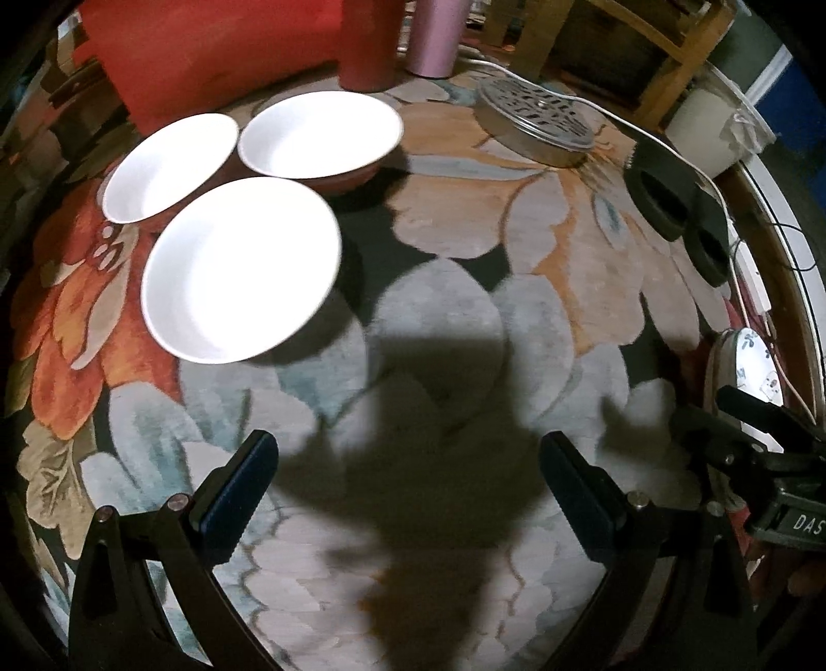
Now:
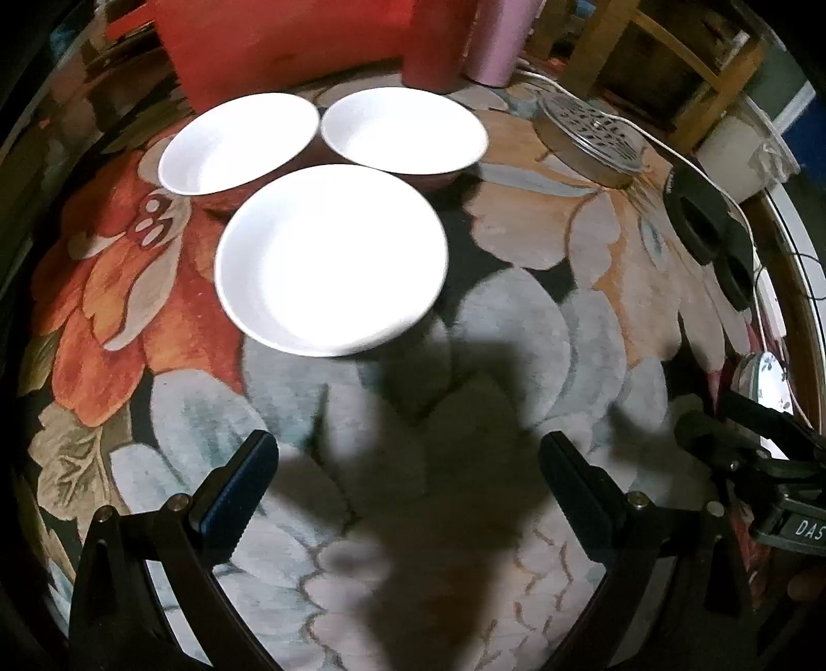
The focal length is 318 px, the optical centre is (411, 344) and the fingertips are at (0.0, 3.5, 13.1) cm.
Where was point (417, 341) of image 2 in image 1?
[333, 342]
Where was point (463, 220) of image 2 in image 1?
[385, 215]
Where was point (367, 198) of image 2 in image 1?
[271, 207]
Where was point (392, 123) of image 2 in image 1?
[310, 128]
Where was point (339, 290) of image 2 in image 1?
[254, 299]
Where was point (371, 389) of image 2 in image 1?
[290, 392]
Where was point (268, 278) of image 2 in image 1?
[194, 294]
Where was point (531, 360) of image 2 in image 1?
[458, 354]
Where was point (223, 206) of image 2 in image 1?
[157, 228]
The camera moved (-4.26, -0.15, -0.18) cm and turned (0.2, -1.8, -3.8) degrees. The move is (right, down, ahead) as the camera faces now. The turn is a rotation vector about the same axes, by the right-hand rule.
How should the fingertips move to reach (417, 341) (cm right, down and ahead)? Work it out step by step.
Match in image 1: (333, 342)
Lens distortion: small
With the camera's turn undone = (333, 342) rotated by (-0.2, 1.8, 3.8) degrees = (344, 338)
Parallax in x = 344 − 417 = -73 px
Pixels from centre = 344 − 411 = -67 px
Depth = (focal length × move right − pixels from centre × move ahead) ÷ parallax = (318 × (-4.26) − (-67) × (-0.18)) ÷ (-73) = (-1354.68 − 12.06) ÷ (-73) = -1366.74 ÷ (-73) = 18.7 cm
Right of the camera = (x − centre x) × depth ÷ focal length = (417 − 411) × 18.7 ÷ 318 = 0.4 cm
Down from the camera = (y − centre y) × depth ÷ focal length = (341 − 344) × 18.7 ÷ 318 = -0.2 cm
Offset = (right, down, depth) − fingertips = (0.4, -0.2, 18.7) − (0.0, 3.5, 13.1) = (0.4, -3.7, 5.6) cm
Between the fingers? no
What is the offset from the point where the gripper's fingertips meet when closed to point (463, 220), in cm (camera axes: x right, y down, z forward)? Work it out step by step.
Match in image 1: (385, 215)
Lens distortion: too large to triangulate
Depth ≈ 21.3 cm
Right of the camera ≈ 3.7 cm
Down from the camera ≈ -8.9 cm
Offset = (right, down, depth) − fingertips = (3.7, -8.9, 21.3) − (0.0, 3.5, 13.1) = (3.7, -12.4, 8.2) cm
Between the fingers? no
